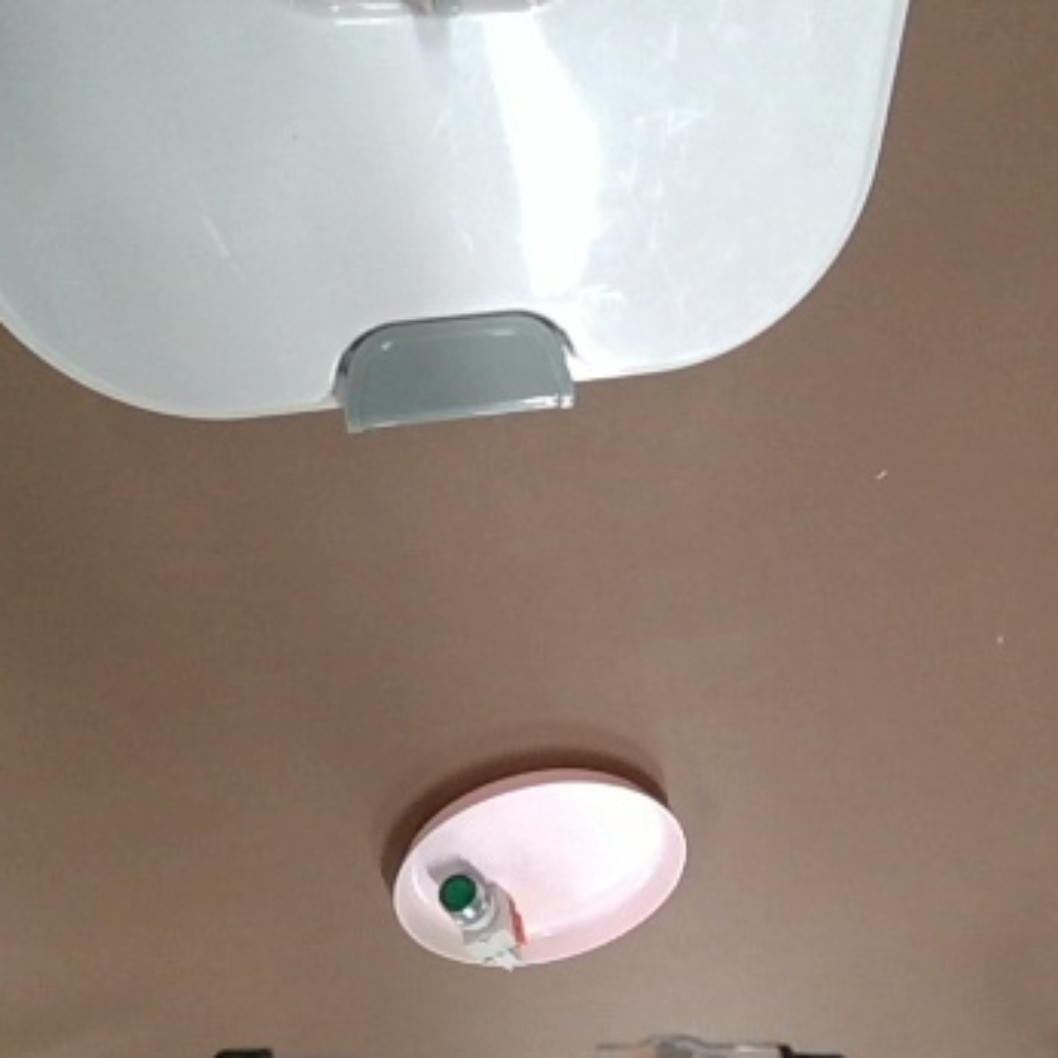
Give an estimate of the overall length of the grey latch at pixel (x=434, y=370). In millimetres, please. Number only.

62

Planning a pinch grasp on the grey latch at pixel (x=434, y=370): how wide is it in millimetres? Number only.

26

